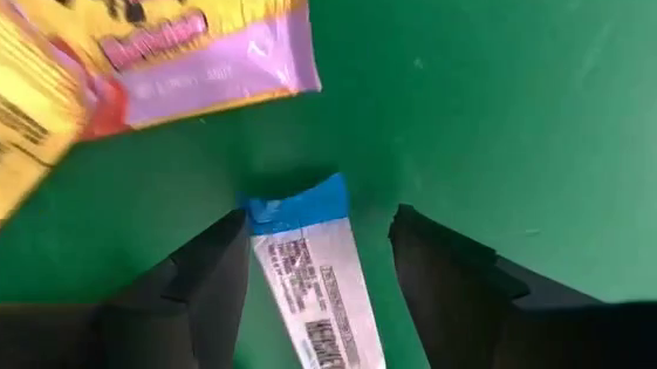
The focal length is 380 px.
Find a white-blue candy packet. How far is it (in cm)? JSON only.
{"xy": [305, 264], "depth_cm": 11.5}
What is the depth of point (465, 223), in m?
0.116
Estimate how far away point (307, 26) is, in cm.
8.6
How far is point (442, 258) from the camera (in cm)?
7.6
